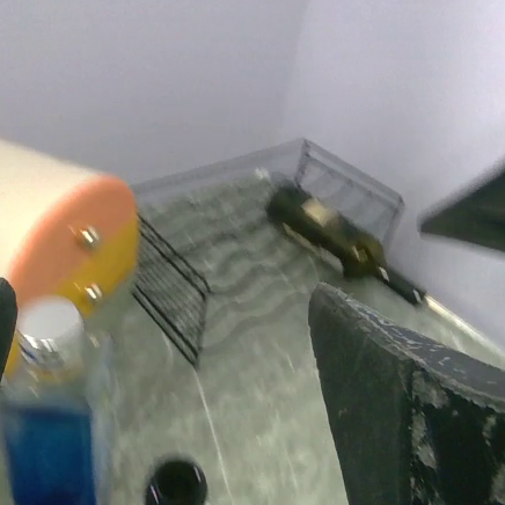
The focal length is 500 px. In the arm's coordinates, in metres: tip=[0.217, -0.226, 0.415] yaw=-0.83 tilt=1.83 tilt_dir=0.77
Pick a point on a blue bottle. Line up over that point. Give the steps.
Blue bottle: at (55, 405)
Spot straight below the gripper: below the picture
Offset right in the picture ≈ -0.047 m
Offset up in the picture ≈ 0.051 m
Picture right, in the arm's axes = (cos(yaw), sin(yaw)) = (cos(-0.83), sin(-0.83)) = (0.675, -0.738)
Picture up, in the arm's axes = (-sin(yaw), cos(yaw)) = (0.738, 0.675)
Move = offset right × picture right + offset up × picture up = -0.047 × (0.675, -0.738) + 0.051 × (0.738, 0.675) = (0.006, 0.069) m
New position = tip + move = (0.217, -0.226) + (0.006, 0.069) = (0.223, -0.157) m
Distance to move = √(0.006² + 0.069²) = 0.069 m
Lined up before the move (within 0.02 m)? 0.069 ≥ 0.02, so no
